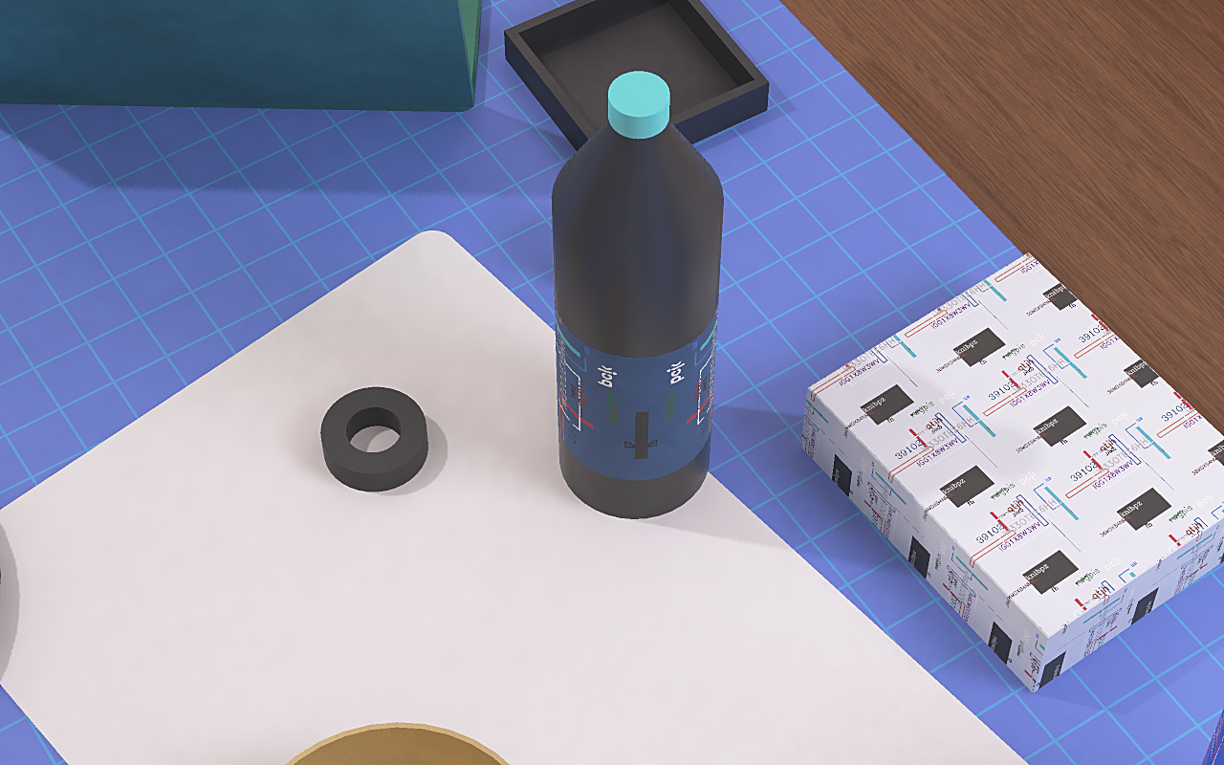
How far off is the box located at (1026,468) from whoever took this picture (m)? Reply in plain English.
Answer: The camera sees the box located at (1026,468) at a depth of 1.42m.
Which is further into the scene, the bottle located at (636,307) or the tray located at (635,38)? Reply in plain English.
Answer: Out of the bottle located at (636,307) and the tray located at (635,38), the one further from the camera is the tray.
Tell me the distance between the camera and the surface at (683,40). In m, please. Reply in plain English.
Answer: The distance from the camera to the surface at (683,40) comes out to 1.69m.
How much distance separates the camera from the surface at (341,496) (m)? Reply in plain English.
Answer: Seen from the camera, the surface at (341,496) lies at a depth of 1.48m.
